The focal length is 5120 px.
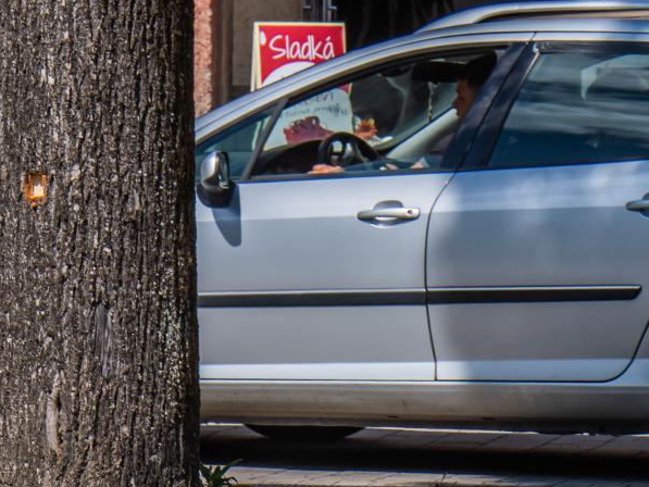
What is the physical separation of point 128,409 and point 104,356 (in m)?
0.14

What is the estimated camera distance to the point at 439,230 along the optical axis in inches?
710

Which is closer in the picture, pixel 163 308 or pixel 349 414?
pixel 163 308

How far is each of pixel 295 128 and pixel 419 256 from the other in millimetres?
1432

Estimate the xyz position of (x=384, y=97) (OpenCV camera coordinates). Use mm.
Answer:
(227, -556, 19525)

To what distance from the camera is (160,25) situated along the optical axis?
11.9 m

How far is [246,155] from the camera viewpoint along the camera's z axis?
1929 centimetres

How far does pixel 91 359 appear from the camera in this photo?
11737 millimetres

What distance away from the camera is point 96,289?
1174 centimetres

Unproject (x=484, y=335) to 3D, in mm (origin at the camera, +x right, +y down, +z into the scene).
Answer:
(561, 323, 18007)

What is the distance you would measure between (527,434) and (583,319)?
4.02 m

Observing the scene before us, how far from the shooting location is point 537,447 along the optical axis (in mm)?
20729

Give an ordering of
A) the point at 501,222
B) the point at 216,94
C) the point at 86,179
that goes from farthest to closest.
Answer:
the point at 216,94, the point at 501,222, the point at 86,179

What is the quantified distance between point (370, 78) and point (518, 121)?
1064mm

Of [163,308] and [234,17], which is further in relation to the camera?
[234,17]

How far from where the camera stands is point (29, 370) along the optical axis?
11.8 metres

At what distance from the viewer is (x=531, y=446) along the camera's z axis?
2079 cm

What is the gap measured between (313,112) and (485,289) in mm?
1752

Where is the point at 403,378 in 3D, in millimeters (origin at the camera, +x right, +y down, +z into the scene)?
(281, 480, 18168)

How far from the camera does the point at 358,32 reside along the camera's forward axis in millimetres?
37266

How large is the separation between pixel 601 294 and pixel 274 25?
11.7 m

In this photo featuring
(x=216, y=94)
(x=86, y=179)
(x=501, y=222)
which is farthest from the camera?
(x=216, y=94)

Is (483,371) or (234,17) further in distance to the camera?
(234,17)
